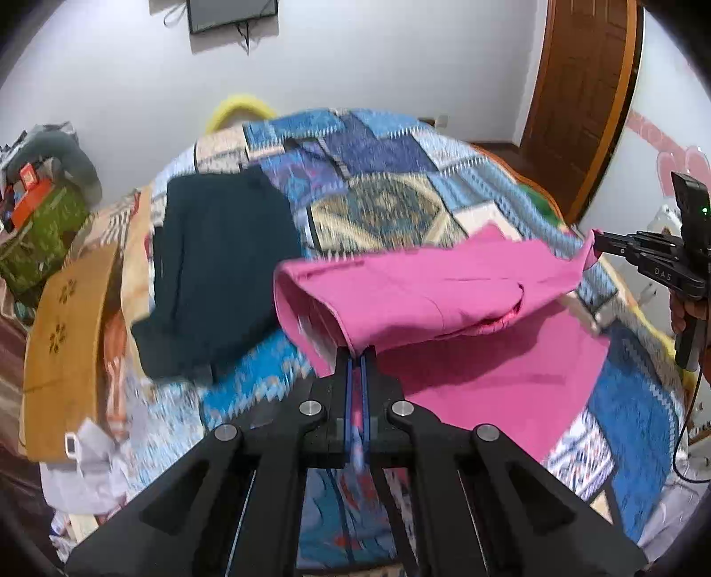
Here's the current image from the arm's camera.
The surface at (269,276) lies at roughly 298 mm from the camera.
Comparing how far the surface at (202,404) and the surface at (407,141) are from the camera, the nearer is the surface at (202,404).
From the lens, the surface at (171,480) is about 42 mm away.
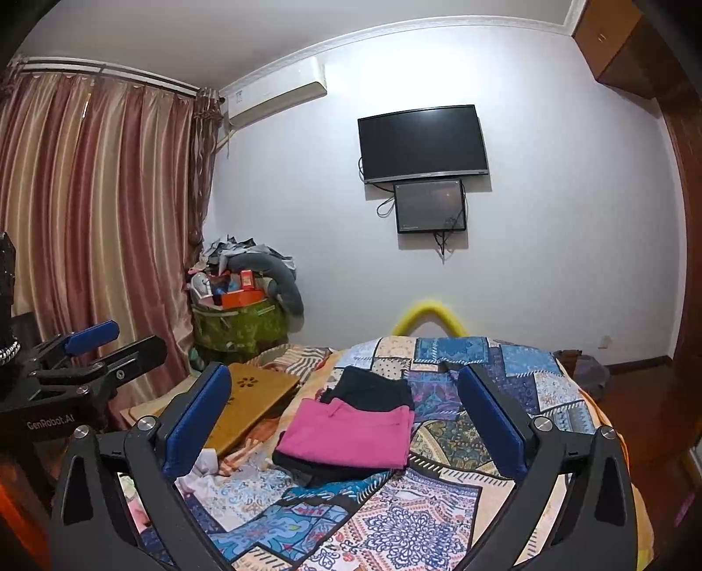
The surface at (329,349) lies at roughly 1185 mm from the camera.
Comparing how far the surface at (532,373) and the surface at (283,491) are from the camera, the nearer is the surface at (283,491).
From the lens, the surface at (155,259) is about 1515 mm away.
